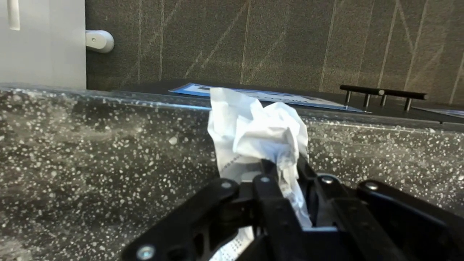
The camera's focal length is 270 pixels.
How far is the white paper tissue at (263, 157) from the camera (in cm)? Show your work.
Actual size ≈ 5.8 cm
Endpoints: (216, 159), (307, 156)
Size in pixels = √((307 - 216)² + (159 - 156)²) = 91 px
Distance = focal length · actual size / size in pixels = 270 · 5.8 / 91 = 17.2 cm
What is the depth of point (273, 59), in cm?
100.8
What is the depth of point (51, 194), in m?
0.185
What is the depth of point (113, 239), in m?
0.195
